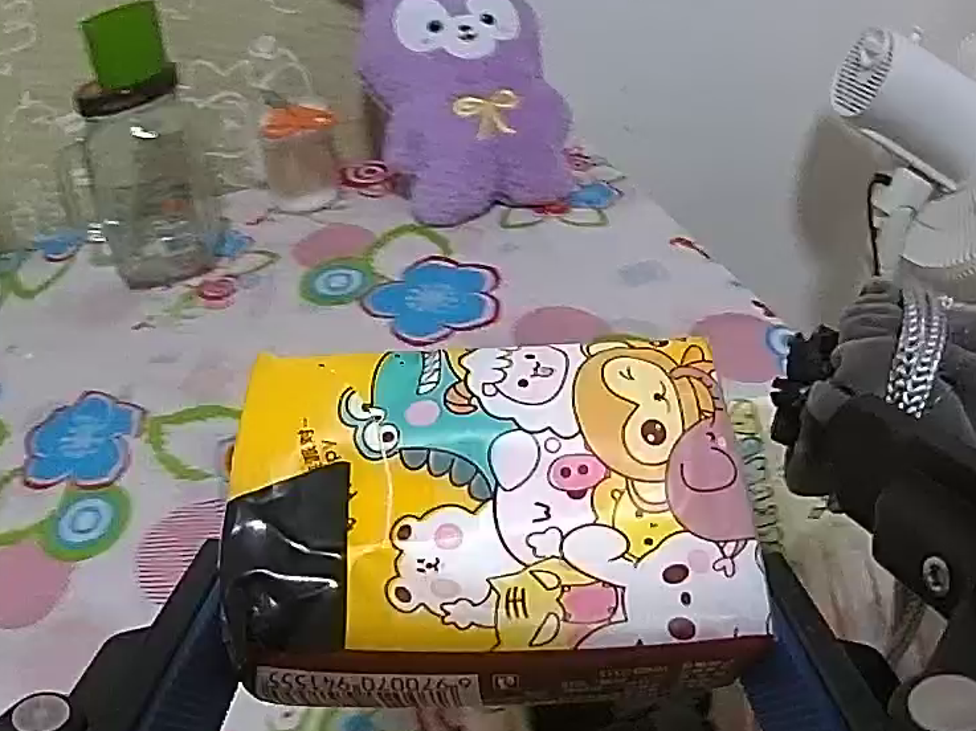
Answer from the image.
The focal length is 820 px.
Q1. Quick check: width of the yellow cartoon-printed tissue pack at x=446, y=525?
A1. About 5.0 cm

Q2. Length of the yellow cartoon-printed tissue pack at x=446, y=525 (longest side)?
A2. About 7.2 cm

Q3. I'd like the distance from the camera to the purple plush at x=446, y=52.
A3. About 54.5 cm

